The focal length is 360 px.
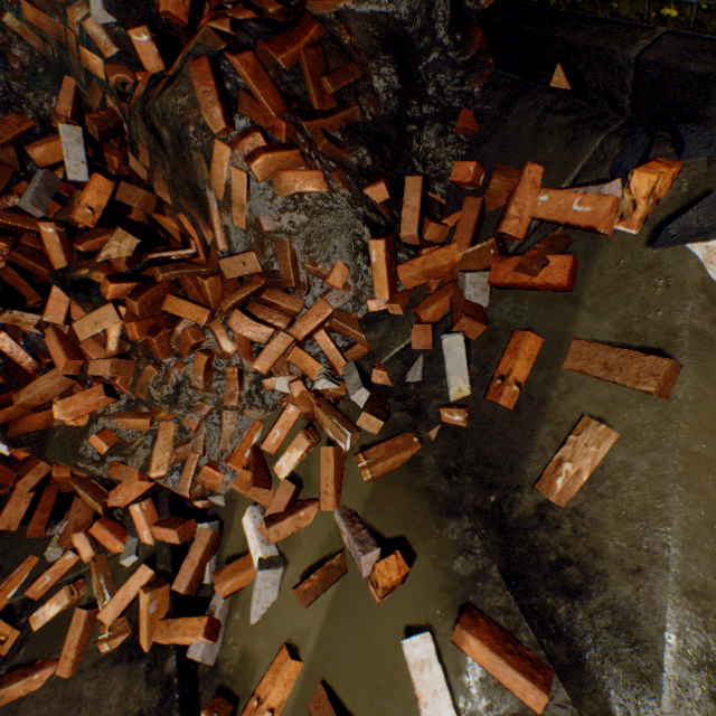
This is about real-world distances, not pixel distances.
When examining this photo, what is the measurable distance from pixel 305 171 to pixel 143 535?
2.33 m

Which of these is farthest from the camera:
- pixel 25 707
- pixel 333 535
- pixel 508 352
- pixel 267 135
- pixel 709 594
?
pixel 25 707

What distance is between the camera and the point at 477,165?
68.7 inches

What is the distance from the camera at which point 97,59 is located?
203 cm

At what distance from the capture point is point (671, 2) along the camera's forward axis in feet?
3.57

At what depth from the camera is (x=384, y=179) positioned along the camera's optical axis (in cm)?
182

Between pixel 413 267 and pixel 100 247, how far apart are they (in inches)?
83.6

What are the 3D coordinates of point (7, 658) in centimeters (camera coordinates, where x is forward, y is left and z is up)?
(208, 203, -174)

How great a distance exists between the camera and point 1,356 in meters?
2.21

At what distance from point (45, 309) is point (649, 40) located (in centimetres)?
325

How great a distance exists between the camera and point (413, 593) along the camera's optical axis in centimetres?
150

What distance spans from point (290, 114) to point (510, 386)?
1622 millimetres

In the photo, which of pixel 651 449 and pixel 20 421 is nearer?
pixel 651 449

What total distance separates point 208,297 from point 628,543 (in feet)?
7.27

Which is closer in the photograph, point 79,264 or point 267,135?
point 267,135

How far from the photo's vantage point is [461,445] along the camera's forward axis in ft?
4.97

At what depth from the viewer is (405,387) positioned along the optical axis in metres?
1.77

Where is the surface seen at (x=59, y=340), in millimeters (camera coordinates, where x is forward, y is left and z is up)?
(2113, 1760, 102)

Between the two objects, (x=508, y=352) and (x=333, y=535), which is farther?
(x=333, y=535)

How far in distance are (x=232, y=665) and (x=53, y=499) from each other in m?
1.72

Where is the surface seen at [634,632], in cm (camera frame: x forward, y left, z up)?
(105, -81, -80)

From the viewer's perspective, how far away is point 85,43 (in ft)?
6.66

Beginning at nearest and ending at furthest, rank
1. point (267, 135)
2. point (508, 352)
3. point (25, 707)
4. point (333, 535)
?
point (508, 352) < point (267, 135) < point (333, 535) < point (25, 707)
